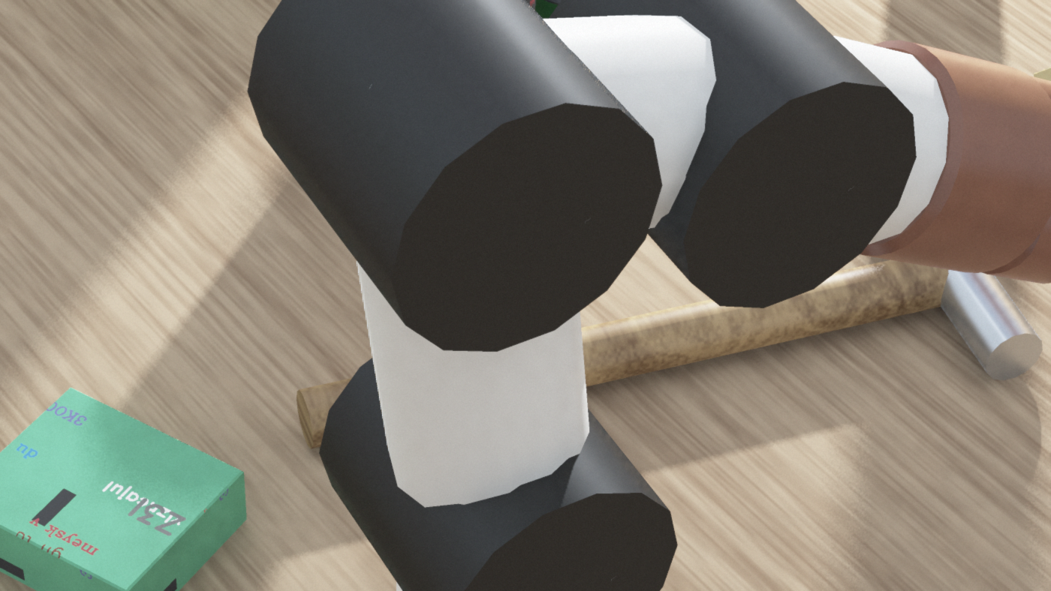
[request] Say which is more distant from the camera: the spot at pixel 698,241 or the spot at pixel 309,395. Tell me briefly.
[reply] The spot at pixel 309,395 is the more distant one.
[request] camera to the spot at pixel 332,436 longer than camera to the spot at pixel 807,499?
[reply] No.
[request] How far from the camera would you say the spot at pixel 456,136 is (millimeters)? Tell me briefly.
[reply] Maybe 664 millimeters.
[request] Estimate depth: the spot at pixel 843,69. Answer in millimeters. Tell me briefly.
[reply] Approximately 753 millimeters.
